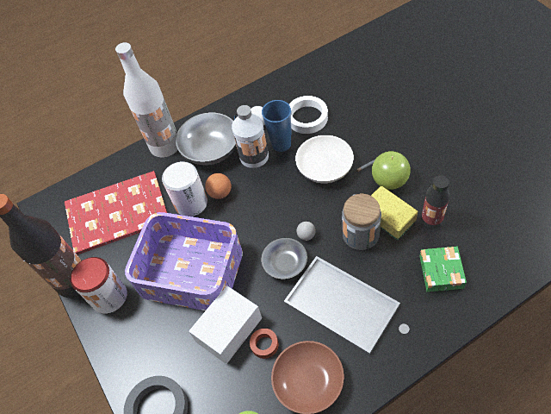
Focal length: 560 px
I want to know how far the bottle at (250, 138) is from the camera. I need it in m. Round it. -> 1.2 m
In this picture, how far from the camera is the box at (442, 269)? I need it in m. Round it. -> 1.1 m
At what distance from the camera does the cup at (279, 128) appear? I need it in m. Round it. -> 1.2 m
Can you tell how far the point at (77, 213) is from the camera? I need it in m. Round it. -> 1.3 m
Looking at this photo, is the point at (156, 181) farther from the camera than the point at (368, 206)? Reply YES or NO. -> YES
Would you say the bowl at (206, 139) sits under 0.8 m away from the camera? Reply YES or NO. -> NO
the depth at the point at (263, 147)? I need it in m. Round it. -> 1.3 m
